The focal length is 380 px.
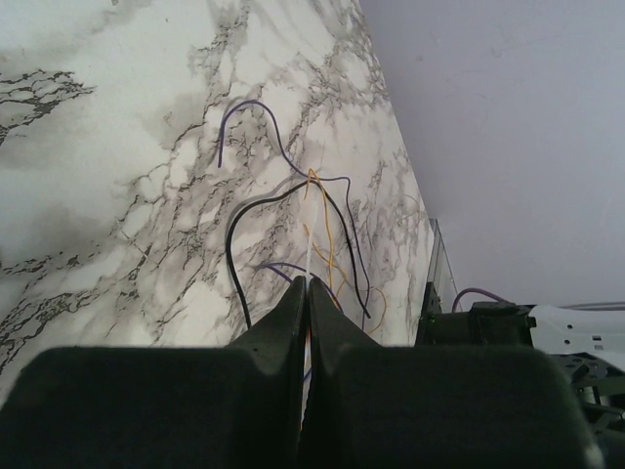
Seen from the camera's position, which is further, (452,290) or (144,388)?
(452,290)

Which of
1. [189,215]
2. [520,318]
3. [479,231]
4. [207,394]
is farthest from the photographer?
[479,231]

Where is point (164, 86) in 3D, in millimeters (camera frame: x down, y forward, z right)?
(-81, 206, -80)

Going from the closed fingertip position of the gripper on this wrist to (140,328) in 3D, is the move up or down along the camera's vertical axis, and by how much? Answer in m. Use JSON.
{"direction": "down", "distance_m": 0.023}

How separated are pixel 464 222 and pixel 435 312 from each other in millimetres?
275

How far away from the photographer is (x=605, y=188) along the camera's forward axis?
67.8cm

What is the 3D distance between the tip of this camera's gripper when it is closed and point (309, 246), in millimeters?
156

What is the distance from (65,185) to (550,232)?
825 millimetres

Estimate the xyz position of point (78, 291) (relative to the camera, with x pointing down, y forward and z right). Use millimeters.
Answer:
(22, 147, -90)

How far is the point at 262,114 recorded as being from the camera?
28.7cm

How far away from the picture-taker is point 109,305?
0.514 feet

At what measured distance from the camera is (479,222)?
78.9 centimetres

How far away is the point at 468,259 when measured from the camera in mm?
840

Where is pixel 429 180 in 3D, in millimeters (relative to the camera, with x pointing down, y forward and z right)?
(-114, 784, 240)

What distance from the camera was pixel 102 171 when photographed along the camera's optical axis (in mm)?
165

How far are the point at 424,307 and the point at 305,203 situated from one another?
0.340 m

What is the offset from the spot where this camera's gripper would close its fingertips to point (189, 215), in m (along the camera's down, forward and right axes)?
(-0.029, 0.055, -0.059)

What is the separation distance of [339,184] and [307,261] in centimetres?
11.9

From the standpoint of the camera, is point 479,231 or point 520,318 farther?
point 479,231

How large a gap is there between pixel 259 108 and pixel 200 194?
10.2 centimetres

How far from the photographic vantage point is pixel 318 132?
1.213 ft

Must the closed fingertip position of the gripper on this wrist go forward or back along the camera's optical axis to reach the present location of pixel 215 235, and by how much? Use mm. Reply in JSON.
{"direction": "forward", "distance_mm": 69}

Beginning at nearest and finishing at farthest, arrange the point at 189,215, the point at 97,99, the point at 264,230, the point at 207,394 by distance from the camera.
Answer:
the point at 207,394 < the point at 97,99 < the point at 189,215 < the point at 264,230

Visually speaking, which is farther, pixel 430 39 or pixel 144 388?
pixel 430 39

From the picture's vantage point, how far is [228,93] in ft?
0.837

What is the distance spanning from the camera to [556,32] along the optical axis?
600 mm

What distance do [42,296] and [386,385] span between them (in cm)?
14.6
